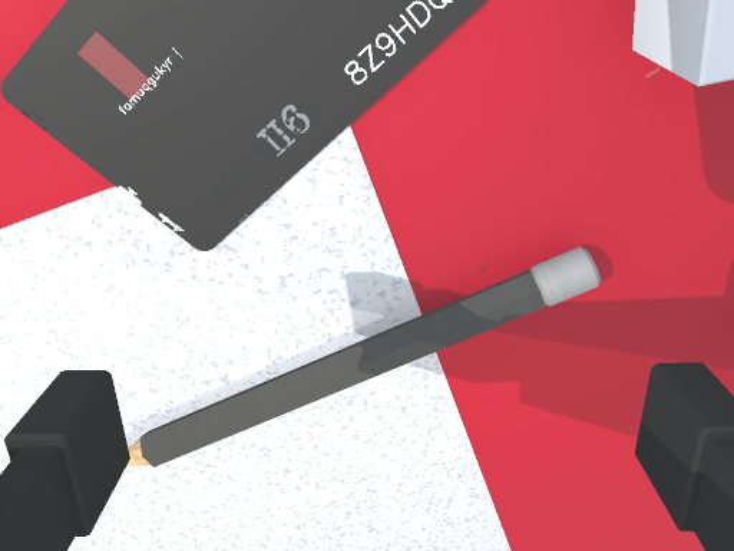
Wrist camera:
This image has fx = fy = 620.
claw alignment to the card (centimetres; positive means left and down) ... [3.4, -3.8]
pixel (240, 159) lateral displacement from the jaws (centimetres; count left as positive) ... 3.0
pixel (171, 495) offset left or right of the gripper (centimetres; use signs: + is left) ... 6.5
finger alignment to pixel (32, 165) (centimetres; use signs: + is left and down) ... [7.5, -2.3]
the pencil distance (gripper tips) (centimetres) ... 6.7
